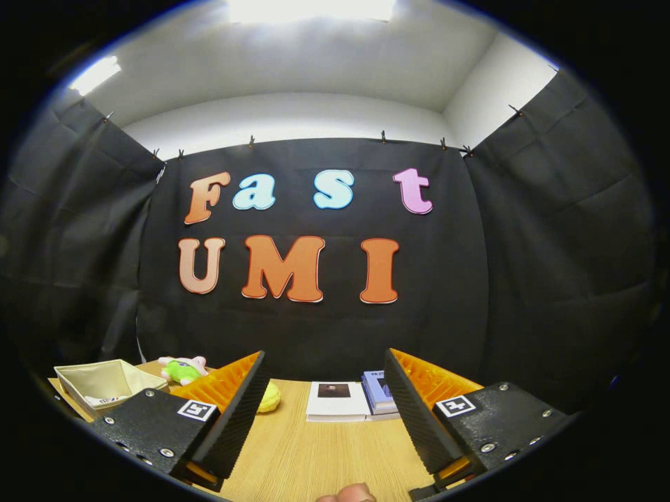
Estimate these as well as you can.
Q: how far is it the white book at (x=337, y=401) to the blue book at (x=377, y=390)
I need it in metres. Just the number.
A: 0.124
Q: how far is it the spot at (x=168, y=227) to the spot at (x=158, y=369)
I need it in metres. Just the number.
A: 0.871
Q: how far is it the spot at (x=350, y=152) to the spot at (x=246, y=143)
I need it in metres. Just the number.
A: 0.642
